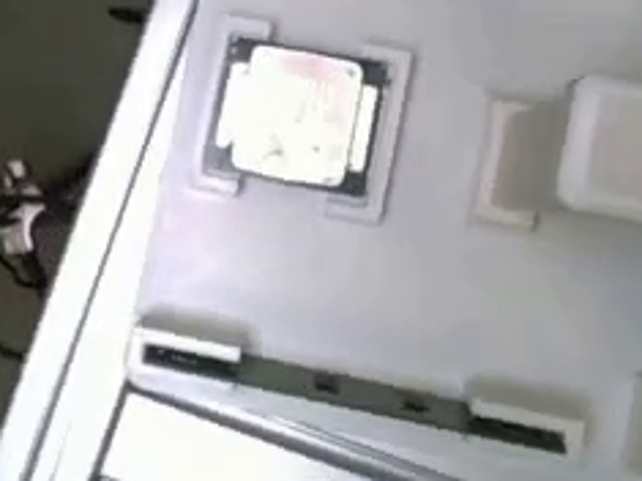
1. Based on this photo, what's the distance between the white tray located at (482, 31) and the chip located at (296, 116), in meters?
0.071 meters.
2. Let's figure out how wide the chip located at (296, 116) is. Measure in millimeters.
53 millimeters.
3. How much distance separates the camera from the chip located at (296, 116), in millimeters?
353 millimeters.
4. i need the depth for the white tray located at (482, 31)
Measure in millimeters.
365 millimeters.
